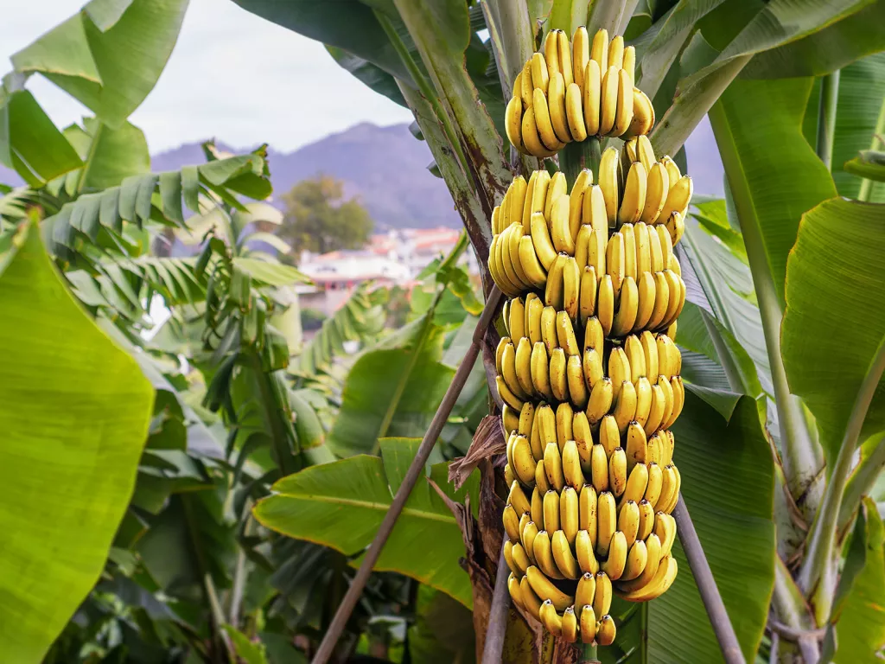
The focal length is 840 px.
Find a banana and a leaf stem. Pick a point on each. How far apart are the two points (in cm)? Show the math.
Banana: at (609, 182), depth ≈ 157.8 cm
Leaf stem: at (827, 117), depth ≈ 266.5 cm
Offset across the image ≈ 99.4 cm
Depth offset = 266.5 - 157.8 = 108.7 cm
Distance = √(offset across the image² + depth offset²) = √(99.4² + 108.7²) = 147.3 cm
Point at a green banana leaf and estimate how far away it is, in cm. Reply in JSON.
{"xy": [364, 507], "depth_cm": 253.1}
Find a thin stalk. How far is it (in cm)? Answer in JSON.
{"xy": [424, 87], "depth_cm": 200.0}
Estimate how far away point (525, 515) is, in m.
1.578
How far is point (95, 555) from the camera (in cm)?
154.4
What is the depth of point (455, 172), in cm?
193.8
